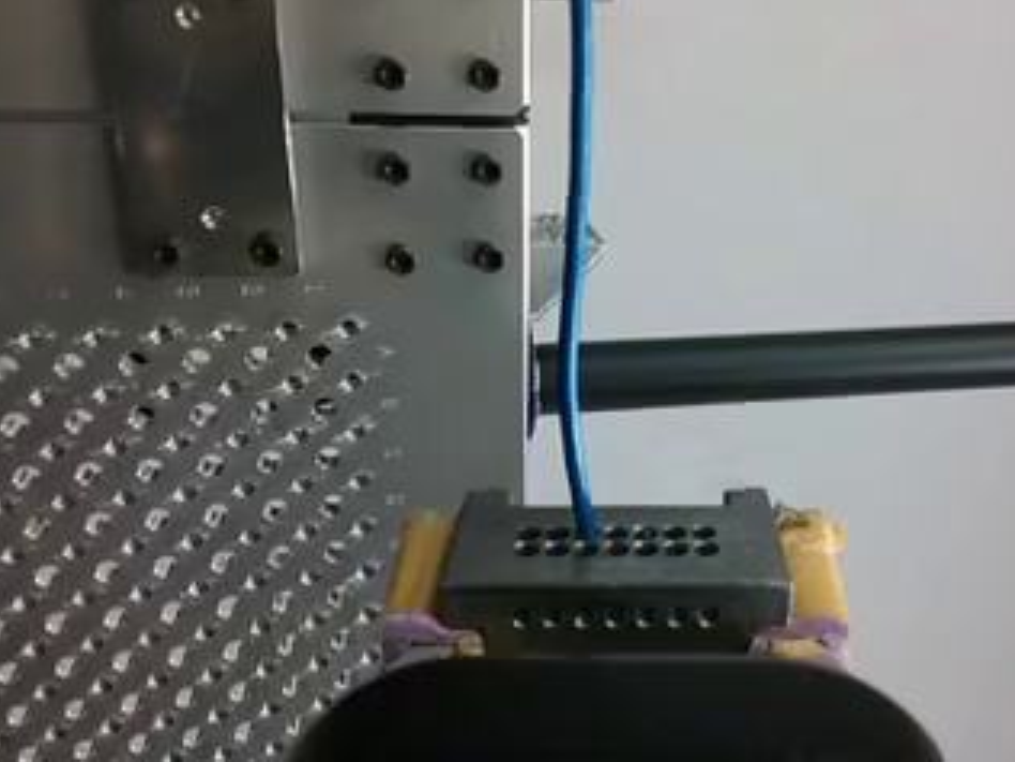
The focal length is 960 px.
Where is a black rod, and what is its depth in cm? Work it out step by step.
Position in the image: (785, 368)
Opposite edges: (931, 329), (934, 390)
Size in pixels = sqrt((934 - 931)^2 + (390 - 329)^2) = 61 px
Actual size: about 2.7 cm
Distance = focal length * actual size / size in pixels = 960 * 2.7 / 61 = 42.5 cm
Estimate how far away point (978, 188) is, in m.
0.970
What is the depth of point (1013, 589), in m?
1.251
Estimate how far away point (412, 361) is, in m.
0.348
